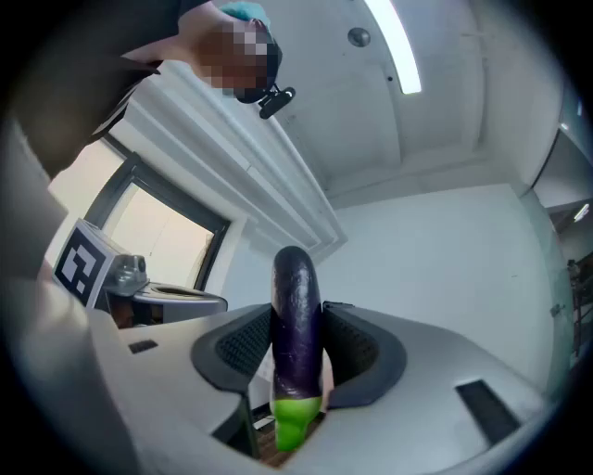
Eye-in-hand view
Work out how far the point at 372,230 is from the camera's viewpoint.
1.5 m
Is the point at 249,301 nearer the camera than the point at 309,134 is? Yes or no?
yes
depth of the point at 236,221 relative to the point at 308,171, how much more
0.2 m
How far from the camera would you say the point at 326,285 is?
1.5 m
Tell me how far into the scene the point at 305,152 sits, measured from the camera.
1.9 m
how far between the point at 249,301 and the point at 308,171
1.1 m
